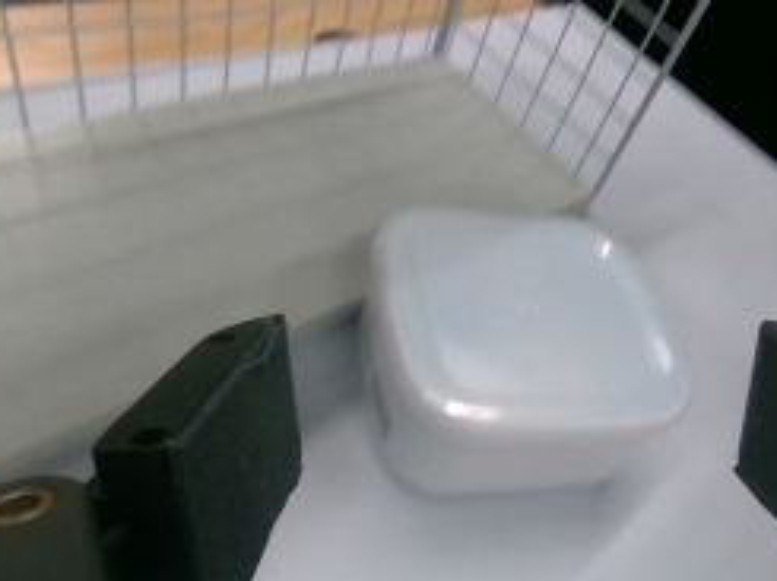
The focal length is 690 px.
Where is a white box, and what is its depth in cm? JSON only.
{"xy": [524, 373], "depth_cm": 25.4}
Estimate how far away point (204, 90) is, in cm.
36.7
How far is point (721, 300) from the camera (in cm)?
43.5
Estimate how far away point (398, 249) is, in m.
0.270
